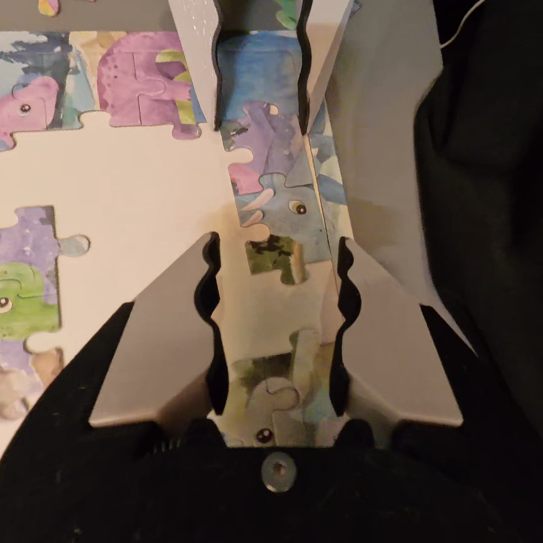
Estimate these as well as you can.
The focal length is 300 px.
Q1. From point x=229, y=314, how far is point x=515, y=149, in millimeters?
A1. 176 millimeters.

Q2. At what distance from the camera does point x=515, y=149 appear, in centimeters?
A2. 15.3 centimeters.

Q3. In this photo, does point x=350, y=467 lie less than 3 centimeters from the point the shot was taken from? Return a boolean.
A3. False

